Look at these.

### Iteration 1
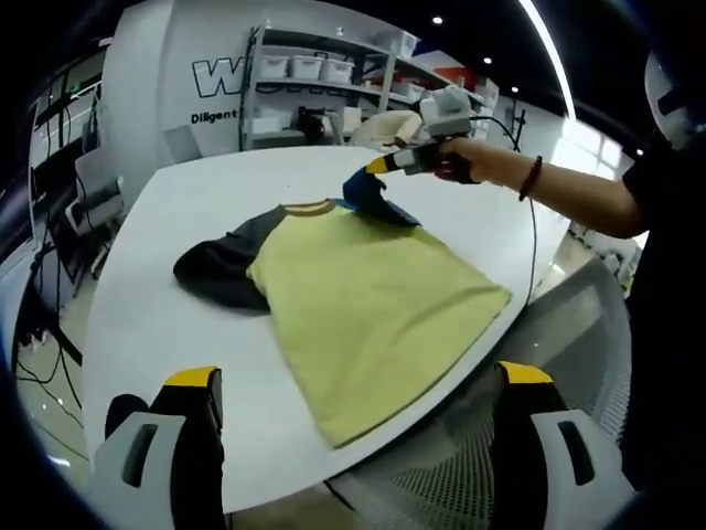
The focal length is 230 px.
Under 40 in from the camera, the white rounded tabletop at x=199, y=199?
Yes


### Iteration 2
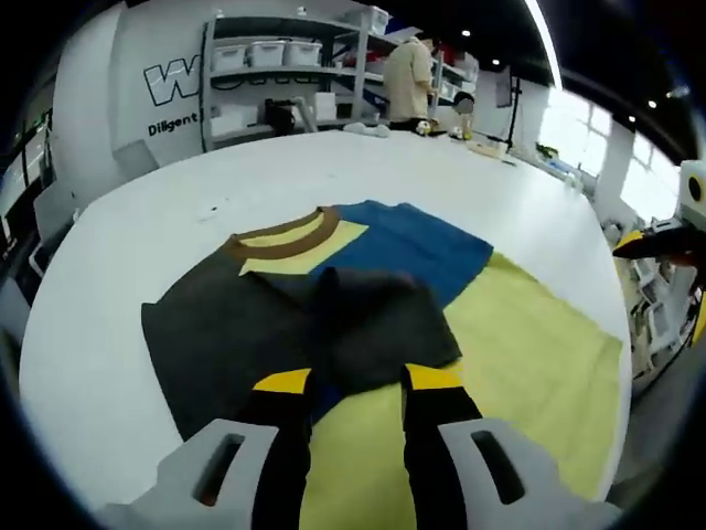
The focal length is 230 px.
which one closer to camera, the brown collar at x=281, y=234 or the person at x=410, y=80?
The brown collar, I think.

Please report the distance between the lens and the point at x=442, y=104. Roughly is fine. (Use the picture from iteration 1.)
About 10 in.

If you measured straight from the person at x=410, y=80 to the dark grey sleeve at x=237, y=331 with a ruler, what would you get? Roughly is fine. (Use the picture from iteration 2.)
Around 73 in, point to point.

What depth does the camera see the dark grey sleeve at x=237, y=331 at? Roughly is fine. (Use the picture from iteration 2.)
It's 6 in away.

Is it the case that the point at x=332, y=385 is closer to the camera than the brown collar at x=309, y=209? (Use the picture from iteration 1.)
Yes

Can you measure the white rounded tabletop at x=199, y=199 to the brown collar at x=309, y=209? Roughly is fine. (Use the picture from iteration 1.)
About 12 in.

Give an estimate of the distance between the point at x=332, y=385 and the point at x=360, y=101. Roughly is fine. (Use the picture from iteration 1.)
That's roughly 133 in.

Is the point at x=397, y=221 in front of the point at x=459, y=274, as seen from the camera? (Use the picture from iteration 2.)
No

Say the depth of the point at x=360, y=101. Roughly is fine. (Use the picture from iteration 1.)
Approximately 103 in.

